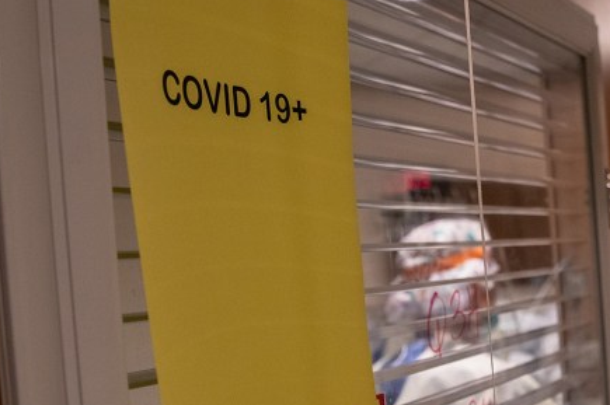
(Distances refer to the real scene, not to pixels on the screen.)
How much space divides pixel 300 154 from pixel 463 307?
13.5 inches

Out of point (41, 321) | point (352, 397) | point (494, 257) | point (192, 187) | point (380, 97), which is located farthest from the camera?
point (494, 257)

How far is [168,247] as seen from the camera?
1.93 ft

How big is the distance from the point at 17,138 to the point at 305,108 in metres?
0.26

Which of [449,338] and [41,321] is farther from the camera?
[449,338]

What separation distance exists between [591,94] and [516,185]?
22cm

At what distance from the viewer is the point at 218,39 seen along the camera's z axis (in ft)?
2.15

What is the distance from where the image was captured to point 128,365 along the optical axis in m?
0.63

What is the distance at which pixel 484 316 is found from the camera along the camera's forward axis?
3.32 ft

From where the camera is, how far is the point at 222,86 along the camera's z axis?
652 mm

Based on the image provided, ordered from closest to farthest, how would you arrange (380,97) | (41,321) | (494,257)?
(41,321) → (380,97) → (494,257)

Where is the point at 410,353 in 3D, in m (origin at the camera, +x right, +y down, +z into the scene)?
(0.11, 0.16, 0.94)

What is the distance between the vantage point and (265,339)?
0.66 m

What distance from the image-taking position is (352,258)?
0.75 m

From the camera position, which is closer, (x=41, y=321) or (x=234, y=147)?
(x=41, y=321)

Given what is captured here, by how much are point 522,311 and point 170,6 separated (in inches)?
28.5

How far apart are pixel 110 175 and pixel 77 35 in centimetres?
8

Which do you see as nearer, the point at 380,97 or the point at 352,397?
the point at 352,397

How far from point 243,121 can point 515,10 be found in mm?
507

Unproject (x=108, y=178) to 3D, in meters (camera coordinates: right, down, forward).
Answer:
(-0.12, -0.01, 0.56)

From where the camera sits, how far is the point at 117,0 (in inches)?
23.1

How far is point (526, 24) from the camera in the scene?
3.57ft

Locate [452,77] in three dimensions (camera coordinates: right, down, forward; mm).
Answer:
(161, -135, 966)
